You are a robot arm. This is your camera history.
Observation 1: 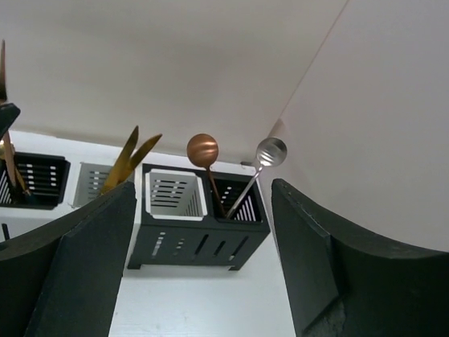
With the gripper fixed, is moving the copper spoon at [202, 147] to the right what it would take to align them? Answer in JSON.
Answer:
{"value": true}
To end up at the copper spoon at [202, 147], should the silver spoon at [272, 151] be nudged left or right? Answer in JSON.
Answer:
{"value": "left"}
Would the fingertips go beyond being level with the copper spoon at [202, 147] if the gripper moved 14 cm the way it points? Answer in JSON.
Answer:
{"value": false}
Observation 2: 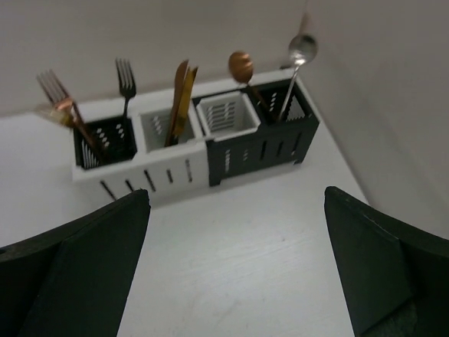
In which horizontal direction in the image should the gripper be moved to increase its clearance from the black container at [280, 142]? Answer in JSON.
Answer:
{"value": "left"}
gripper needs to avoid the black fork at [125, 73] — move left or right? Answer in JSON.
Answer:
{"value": "right"}
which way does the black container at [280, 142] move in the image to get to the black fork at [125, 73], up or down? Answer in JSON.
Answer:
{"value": "up"}
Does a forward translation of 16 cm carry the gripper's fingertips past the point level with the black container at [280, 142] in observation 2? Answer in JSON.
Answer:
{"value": false}
